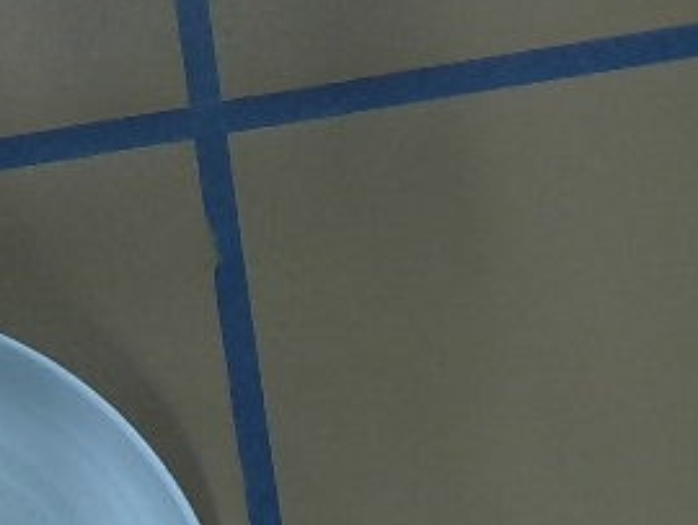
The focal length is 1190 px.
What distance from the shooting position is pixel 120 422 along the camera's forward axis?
0.336m

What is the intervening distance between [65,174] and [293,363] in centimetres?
9.2

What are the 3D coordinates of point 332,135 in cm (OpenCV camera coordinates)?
(-0.6, -3.8, 37.6)

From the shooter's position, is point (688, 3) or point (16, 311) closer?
point (16, 311)

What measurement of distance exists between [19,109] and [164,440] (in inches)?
4.43

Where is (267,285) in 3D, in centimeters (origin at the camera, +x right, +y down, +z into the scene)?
(-2.5, 0.7, 36.9)

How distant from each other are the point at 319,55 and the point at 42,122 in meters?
0.088

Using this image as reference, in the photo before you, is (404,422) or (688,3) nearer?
(404,422)

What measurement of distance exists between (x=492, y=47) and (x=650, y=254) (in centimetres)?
7.8

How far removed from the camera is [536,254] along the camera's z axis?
376mm

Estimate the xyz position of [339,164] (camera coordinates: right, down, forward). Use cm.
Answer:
(-0.3, -3.0, 37.5)

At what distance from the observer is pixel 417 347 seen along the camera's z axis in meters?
0.369

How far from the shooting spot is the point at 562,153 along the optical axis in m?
0.381

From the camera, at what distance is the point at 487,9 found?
385mm

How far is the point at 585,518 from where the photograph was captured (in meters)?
0.367

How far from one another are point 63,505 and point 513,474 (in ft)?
0.445

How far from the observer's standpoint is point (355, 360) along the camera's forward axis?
1.206 feet

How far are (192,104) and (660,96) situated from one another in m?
0.141

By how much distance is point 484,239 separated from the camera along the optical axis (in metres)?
0.376

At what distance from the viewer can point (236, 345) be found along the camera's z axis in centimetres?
36.6
